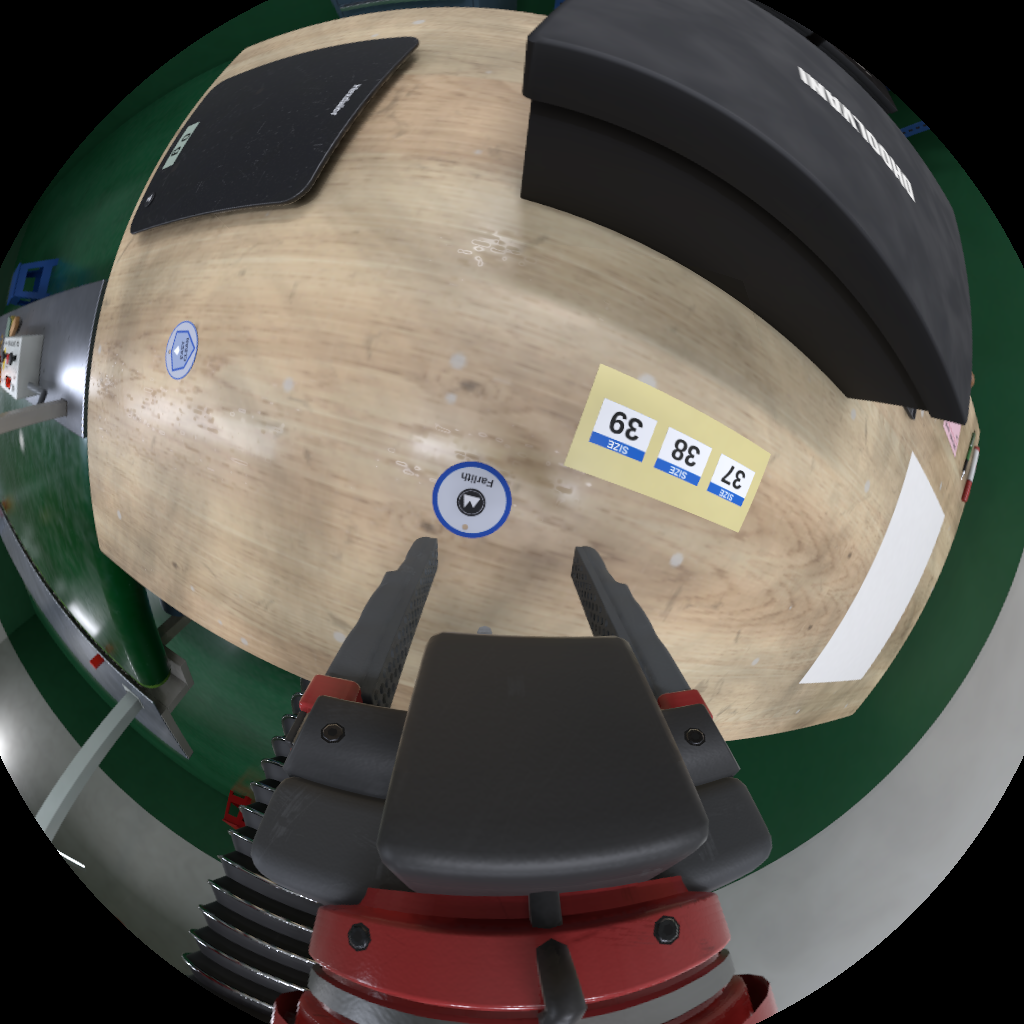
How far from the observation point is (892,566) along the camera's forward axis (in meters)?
0.271

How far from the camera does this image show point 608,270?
17.5cm

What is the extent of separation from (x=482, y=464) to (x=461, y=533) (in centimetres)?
4.9

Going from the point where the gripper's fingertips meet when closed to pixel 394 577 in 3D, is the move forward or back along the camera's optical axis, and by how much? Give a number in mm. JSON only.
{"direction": "back", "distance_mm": 46}

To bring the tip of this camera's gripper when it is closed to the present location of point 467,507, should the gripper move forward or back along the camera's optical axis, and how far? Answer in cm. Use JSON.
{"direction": "forward", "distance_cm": 5.6}

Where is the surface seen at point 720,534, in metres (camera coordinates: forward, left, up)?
(0.237, -0.166, -0.018)

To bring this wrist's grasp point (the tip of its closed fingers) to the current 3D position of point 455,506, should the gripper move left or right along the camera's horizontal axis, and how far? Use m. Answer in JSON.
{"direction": "left", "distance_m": 0.034}

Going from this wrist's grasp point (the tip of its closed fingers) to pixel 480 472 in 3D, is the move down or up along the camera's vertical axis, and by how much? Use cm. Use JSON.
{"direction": "up", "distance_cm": 4.8}

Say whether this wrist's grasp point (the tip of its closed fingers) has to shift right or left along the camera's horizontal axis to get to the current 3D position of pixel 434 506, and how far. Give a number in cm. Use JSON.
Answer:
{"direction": "left", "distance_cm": 4.8}

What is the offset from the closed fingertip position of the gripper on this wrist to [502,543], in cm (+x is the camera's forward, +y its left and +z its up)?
(6.5, 0.3, 0.1)

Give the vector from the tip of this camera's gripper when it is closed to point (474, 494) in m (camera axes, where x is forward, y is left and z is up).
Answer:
(0.053, 0.021, 0.034)

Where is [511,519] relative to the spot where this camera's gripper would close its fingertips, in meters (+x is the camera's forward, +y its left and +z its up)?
(0.060, -0.003, 0.018)

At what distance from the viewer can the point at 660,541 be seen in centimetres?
23.6

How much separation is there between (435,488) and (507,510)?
49 millimetres

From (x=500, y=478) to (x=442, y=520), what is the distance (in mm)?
48

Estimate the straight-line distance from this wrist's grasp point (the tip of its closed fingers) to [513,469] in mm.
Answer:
70

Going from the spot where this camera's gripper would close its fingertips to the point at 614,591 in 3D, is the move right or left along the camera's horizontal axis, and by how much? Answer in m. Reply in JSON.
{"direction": "right", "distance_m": 0.042}

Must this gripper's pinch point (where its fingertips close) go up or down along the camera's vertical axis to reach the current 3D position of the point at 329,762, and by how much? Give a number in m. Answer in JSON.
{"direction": "down", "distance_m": 0.019}

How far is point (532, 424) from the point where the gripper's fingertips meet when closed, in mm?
88

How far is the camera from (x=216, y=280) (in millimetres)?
155
